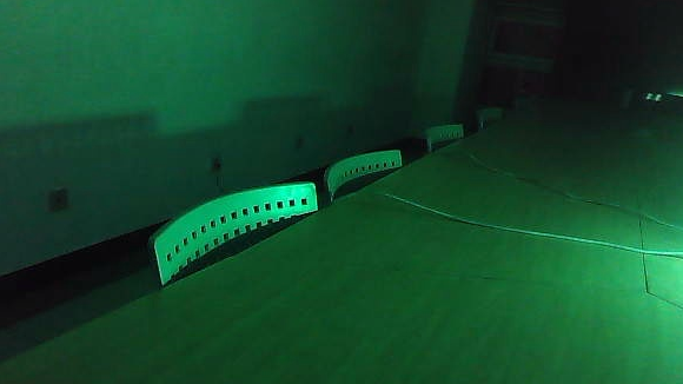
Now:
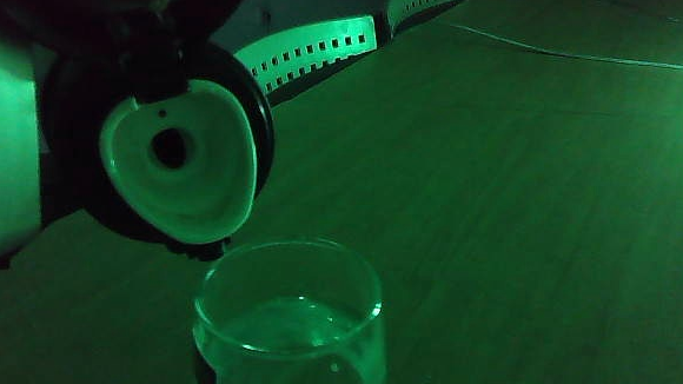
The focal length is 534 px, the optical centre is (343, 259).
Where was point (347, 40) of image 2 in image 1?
[291, 202]
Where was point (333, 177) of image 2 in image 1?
[272, 334]
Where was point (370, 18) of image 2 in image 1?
[312, 185]
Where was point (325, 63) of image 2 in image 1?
[270, 221]
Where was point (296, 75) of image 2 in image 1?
[242, 232]
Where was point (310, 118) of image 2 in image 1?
[252, 274]
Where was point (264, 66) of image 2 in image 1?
[213, 224]
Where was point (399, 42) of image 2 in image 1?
[337, 206]
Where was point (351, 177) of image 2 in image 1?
[289, 335]
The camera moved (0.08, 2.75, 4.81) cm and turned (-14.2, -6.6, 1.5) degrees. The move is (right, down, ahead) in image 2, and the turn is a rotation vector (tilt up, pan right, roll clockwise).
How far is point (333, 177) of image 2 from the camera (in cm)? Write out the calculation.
Same point in image 1: (272, 334)
Lens distortion: small
Corrected for the turn = (272, 334) rotated by (14.2, 6.6, -1.5) degrees = (335, 202)
Parallax in y = 202 - 177 = 25 px
Pixels from centre = 202 - 259 = -57 px
Depth = (focal length * move down - pixels from centre * move ahead) / parallax = (534 * 2.75 - (-57) * 4.81) / 25 = (1468.5 - (-274.17)) / 25 = 1742.67 / 25 = 69.7 cm
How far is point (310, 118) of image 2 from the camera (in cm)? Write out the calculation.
Same point in image 1: (252, 274)
Lens distortion: small
Corrected for the turn = (252, 274) rotated by (14.2, 6.6, -1.5) degrees = (312, 142)
Parallax in y = 142 - 118 = 24 px
Pixels from centre = 142 - 259 = -117 px
Depth = (focal length * move down - pixels from centre * move ahead) / parallax = (534 * 2.75 - (-117) * 4.81) / 24 = (1468.5 - (-562.77)) / 24 = 2031.27 / 24 = 84.6 cm
